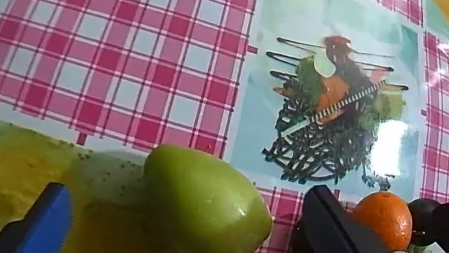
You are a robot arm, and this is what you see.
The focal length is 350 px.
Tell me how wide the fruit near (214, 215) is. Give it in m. 0.034
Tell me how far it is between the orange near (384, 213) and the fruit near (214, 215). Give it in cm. 7.8
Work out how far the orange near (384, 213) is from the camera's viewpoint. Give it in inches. 5.0
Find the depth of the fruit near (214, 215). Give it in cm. 11.2
